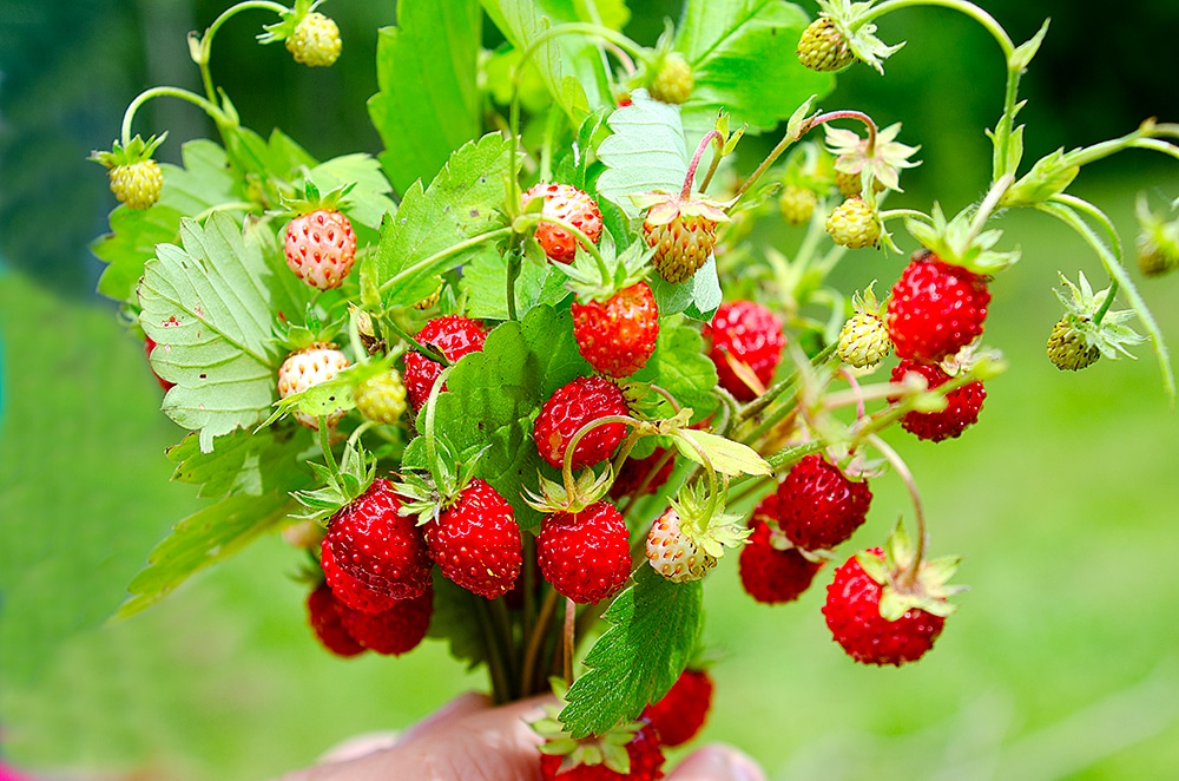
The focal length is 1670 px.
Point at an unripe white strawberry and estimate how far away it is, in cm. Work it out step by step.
Pixel: (310, 375)
Edge pixels: (301, 422), (318, 342)
Size in pixels = √((318 − 301)² + (422 − 342)²) = 82 px
Real size ≈ 1.1 cm
Depth = focal length × real size ÷ size in pixels = 1670 × 1.1 ÷ 82 = 22.4 cm
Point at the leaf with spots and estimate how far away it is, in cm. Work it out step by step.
Pixel: (217, 323)
Edge pixels: (208, 451), (222, 215)
Size in pixels = √((222 − 208)² + (451 − 215)²) = 236 px
Real size ≈ 3.2 cm
Depth = focal length × real size ÷ size in pixels = 1670 × 3.2 ÷ 236 = 22.6 cm
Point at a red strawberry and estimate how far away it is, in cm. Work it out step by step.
Pixel: (379, 545)
Edge pixels: (348, 505), (419, 596)
Size in pixels = √((419 − 348)² + (596 − 505)²) = 115 px
Real size ≈ 1.5 cm
Depth = focal length × real size ÷ size in pixels = 1670 × 1.5 ÷ 115 = 21.8 cm
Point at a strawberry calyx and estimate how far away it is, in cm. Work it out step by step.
Pixel: (910, 578)
Edge pixels: (858, 551), (956, 605)
Size in pixels = √((956 − 858)² + (605 − 551)²) = 112 px
Real size ≈ 1.4 cm
Depth = focal length × real size ÷ size in pixels = 1670 × 1.4 ÷ 112 = 20.9 cm
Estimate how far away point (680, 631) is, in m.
0.229
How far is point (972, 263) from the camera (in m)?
0.198
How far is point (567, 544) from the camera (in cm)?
21.1
